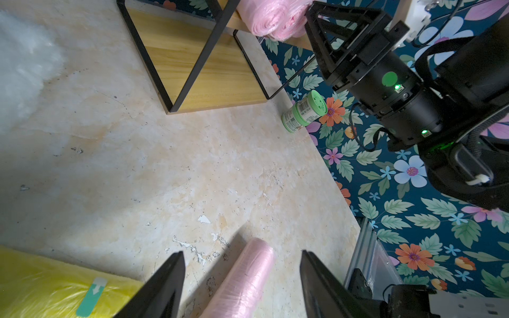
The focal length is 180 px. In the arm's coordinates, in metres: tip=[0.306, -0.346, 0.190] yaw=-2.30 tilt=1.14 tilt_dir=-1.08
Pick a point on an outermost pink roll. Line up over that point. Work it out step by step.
Outermost pink roll: pixel (237, 296)
Spot straight below the gripper: (160, 271)
Gap right in the picture ≈ 0.086 m
Gap up in the picture ≈ -0.025 m
Picture right, in the arm's axes = (cos(yaw), sin(yaw)) = (cos(-2.30), sin(-2.30)) = (-0.666, -0.746)
Picture up, in the arm's axes = (-sin(yaw), cos(yaw)) = (0.746, -0.666)
Move = gap right · picture right + gap up · picture up = 0.086 · (-0.666, -0.746) + (-0.025) · (0.746, -0.666) = (-0.076, -0.048) m
Target = tip + move = (0.306, -0.346) + (-0.076, -0.048) = (0.230, -0.394) m
Distance to move = √((-0.076)² + (-0.048)²) = 0.090 m
Lined up before the move (within 0.02 m)? 0.090 ≥ 0.02, so no
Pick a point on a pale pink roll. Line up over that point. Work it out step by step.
Pale pink roll: pixel (262, 13)
Spot straight below the gripper: (160, 271)
Gap right in the picture ≈ -0.003 m
Gap up in the picture ≈ 0.201 m
Picture right, in the arm's axes = (cos(yaw), sin(yaw)) = (cos(-2.30), sin(-2.30)) = (-0.666, -0.746)
Picture up, in the arm's axes = (-sin(yaw), cos(yaw)) = (0.746, -0.666)
Move = gap right · picture right + gap up · picture up = -0.003 · (-0.666, -0.746) + 0.201 · (0.746, -0.666) = (0.152, -0.132) m
Target = tip + move = (0.306, -0.346) + (0.152, -0.132) = (0.458, -0.478) m
Distance to move = √(0.152² + (-0.132)²) = 0.201 m
Lined up before the move (within 0.02 m)? 0.201 ≥ 0.02, so no
